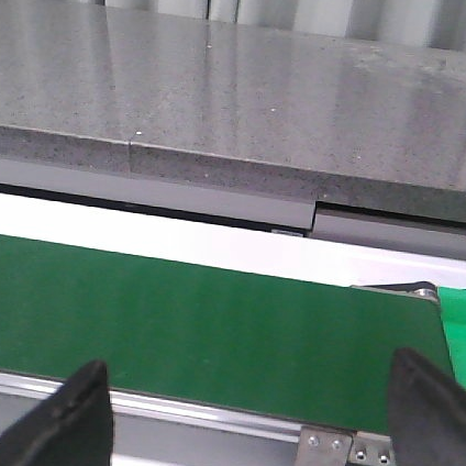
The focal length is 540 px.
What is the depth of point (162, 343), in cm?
40.2
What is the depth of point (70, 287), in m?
0.44
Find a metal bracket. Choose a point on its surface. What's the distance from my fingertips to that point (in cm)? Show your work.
Where the fingertips would meet: pixel (257, 395), depth ≈ 11.7 cm
Metal bracket: pixel (324, 448), depth ≈ 36.1 cm
Ahead = object depth - fingertip depth = 36.1 - 11.7 = 24.4 cm
Right of the fingertips ≈ 5.1 cm
Down from the fingertips ≈ 10.2 cm
Straight-line distance = √(ahead² + right² + down²) = √(24.4² + 5.1² + 10.2²) = 26.9 cm
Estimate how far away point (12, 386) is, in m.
0.37
